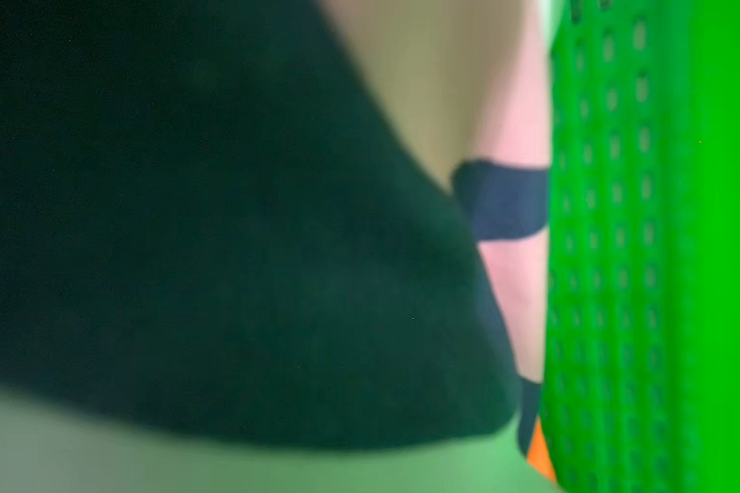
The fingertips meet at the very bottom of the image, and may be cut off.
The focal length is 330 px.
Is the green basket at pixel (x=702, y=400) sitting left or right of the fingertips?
Should be right.
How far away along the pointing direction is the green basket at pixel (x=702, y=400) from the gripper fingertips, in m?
0.010 m along the approach axis.
